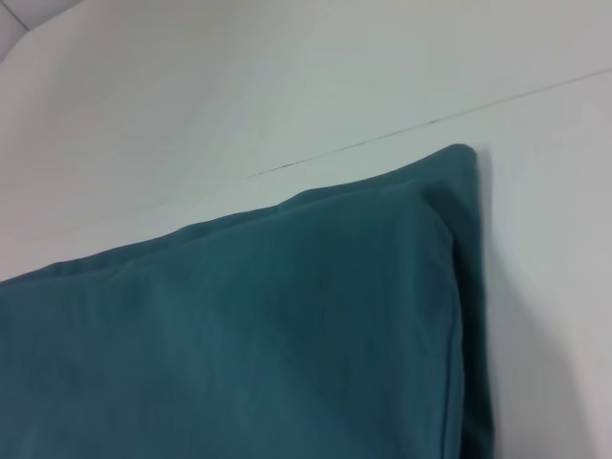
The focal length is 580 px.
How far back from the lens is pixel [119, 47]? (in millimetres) 804mm
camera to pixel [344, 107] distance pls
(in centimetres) 43.8cm
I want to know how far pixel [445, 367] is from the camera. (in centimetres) 26.4cm
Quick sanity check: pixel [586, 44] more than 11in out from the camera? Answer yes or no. yes
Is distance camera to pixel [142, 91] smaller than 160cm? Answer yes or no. yes
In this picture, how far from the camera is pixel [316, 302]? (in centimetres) 31.9cm
